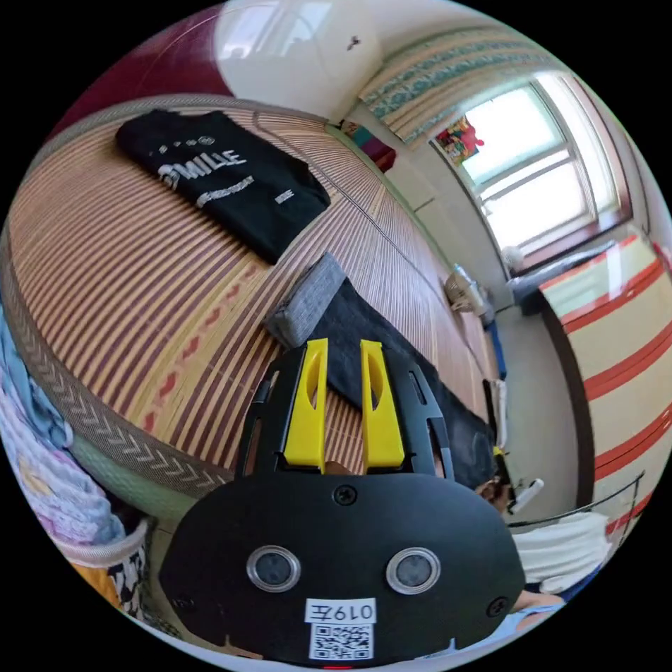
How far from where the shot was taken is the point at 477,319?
6.982 feet

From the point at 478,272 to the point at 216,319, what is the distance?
10.011ft

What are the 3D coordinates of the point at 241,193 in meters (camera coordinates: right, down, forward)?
(-0.208, -0.312, 0.344)

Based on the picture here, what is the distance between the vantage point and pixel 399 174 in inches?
66.02

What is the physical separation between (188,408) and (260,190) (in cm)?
46.5

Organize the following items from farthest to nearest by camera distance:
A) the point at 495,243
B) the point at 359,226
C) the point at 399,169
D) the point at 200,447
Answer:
the point at 495,243, the point at 399,169, the point at 359,226, the point at 200,447

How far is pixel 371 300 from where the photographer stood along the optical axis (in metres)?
0.555

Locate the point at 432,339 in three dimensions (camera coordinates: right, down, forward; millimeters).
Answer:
(397, 15, 764)

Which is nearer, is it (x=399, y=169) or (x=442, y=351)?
(x=442, y=351)

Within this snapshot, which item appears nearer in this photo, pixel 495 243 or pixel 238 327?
pixel 238 327

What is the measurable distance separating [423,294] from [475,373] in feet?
2.654

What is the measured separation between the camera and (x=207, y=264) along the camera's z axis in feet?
0.872

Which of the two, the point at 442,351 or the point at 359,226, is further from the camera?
the point at 442,351

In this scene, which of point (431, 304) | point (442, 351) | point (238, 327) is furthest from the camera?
point (431, 304)

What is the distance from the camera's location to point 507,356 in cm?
217.2

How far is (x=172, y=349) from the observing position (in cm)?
19.8

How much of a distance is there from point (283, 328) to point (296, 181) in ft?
1.639

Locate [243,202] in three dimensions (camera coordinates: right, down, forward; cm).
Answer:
(-19.4, -27.9, 33.8)

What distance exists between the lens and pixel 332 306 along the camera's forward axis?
0.390 meters

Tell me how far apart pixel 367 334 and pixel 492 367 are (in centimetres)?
239.1

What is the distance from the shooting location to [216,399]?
0.717 ft

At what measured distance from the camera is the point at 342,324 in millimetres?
403

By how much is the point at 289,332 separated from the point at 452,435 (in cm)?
75.1
